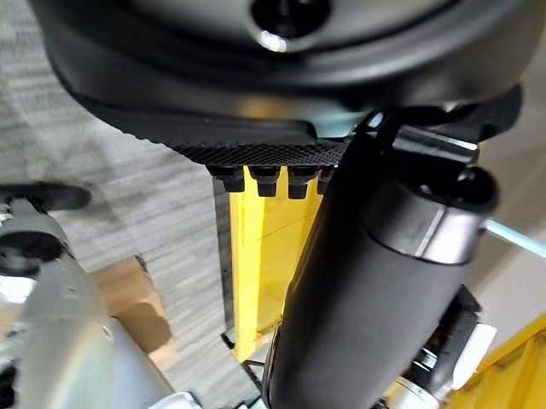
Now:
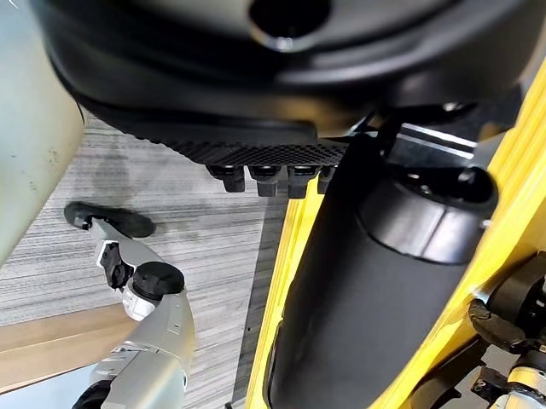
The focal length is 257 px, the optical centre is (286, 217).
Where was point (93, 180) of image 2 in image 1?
out of view
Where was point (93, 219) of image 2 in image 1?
[14, 200]
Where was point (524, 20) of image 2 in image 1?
on the gripper
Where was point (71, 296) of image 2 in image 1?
hidden
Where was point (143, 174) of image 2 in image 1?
[54, 140]
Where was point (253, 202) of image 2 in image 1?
hidden
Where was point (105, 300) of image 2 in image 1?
hidden
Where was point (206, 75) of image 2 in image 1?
on the gripper
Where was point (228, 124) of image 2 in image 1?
on the gripper
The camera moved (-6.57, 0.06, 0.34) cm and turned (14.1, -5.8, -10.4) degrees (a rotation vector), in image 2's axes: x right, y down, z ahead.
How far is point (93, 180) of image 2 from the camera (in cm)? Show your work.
Same point in image 1: out of view, so can't triangulate
Depth by eye ≈ 57.0 cm
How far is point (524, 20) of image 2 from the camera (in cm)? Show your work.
Same point in image 1: it moves with the camera, so can't triangulate
Depth by eye ≈ 3.5 cm
